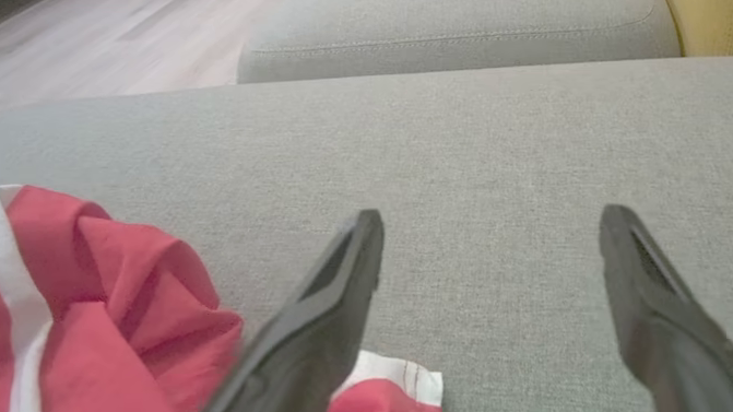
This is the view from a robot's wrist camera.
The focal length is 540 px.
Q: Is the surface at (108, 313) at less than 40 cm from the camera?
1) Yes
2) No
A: 1)
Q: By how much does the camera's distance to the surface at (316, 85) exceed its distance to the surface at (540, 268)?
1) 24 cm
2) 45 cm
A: 1)
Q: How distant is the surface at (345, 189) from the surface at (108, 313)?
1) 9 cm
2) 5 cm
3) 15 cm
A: 3)
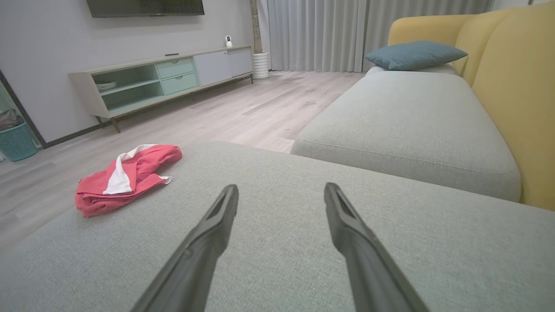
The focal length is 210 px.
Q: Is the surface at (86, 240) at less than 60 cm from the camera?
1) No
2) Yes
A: 2)
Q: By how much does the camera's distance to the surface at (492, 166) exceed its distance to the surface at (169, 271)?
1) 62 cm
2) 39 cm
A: 2)
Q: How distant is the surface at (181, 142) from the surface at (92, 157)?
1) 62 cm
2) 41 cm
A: 1)
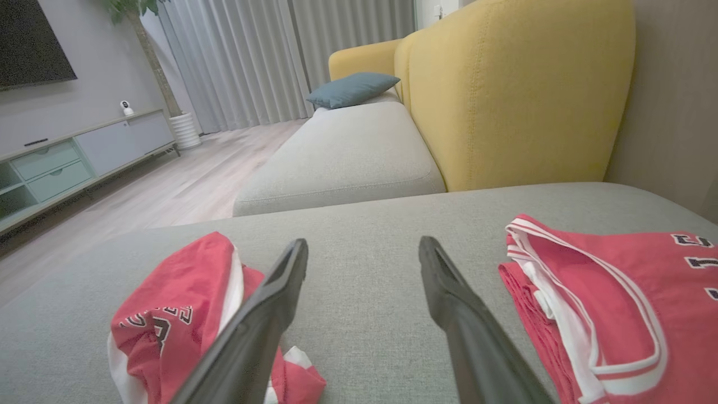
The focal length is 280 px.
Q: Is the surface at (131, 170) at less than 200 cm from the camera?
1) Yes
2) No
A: 2)
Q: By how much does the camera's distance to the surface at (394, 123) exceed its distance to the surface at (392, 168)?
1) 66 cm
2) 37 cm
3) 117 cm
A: 2)
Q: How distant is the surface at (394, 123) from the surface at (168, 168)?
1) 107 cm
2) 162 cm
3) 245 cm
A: 3)
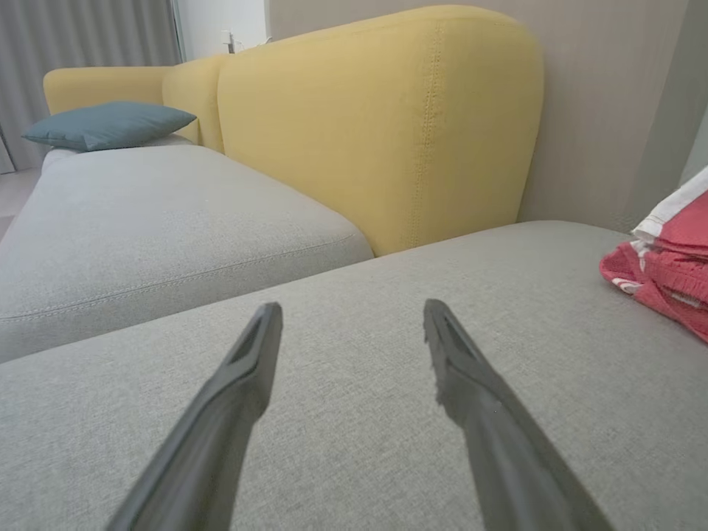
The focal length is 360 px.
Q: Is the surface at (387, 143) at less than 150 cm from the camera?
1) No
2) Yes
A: 2)
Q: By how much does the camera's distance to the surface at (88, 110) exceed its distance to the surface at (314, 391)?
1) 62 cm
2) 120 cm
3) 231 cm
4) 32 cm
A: 2)
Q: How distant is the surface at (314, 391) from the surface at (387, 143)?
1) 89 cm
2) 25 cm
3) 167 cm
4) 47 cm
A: 4)
